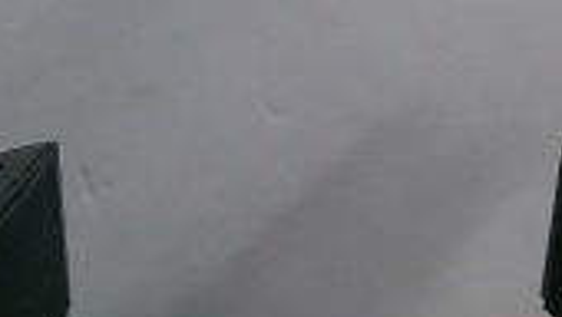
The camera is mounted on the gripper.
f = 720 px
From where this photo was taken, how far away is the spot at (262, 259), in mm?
Depth: 134 mm.

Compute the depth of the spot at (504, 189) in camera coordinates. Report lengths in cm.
About 14.3 cm.

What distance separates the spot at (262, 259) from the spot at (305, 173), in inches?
Estimated: 0.7 in.

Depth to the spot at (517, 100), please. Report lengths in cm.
Estimated at 14.3 cm.

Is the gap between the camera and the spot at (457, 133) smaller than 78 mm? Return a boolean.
False

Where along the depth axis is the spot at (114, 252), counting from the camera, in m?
Roughly 0.129 m from the viewpoint.

